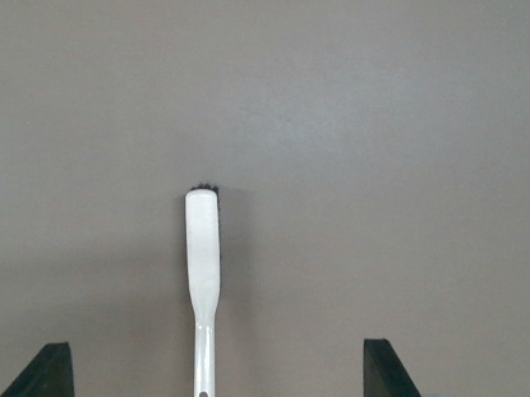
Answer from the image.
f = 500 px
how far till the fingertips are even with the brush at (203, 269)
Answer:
about 42.1 cm
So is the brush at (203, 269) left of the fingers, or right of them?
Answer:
left
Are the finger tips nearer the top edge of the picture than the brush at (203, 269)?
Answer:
no
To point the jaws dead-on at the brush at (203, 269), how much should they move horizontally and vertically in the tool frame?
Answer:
left: 4.2 cm, down: 11.1 cm
